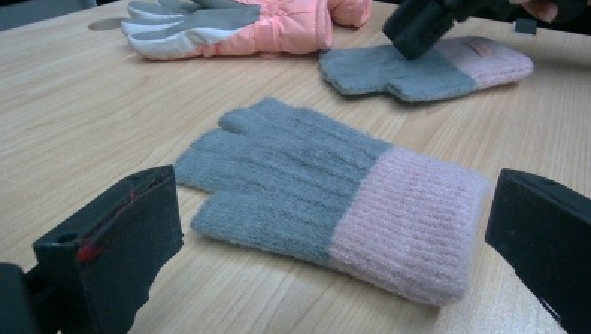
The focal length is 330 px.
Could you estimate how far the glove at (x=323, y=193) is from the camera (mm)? 157 millimetres
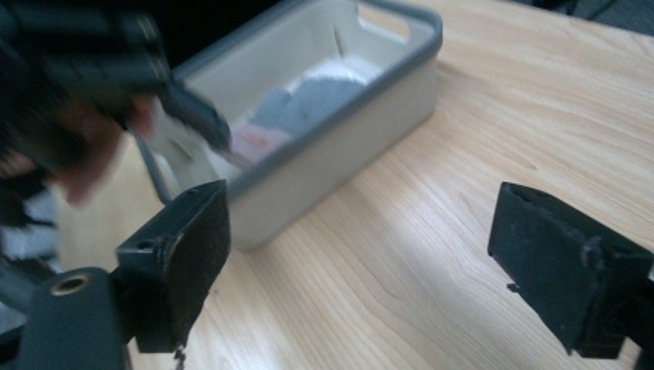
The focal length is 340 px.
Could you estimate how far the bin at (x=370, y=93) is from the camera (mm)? 252 millimetres
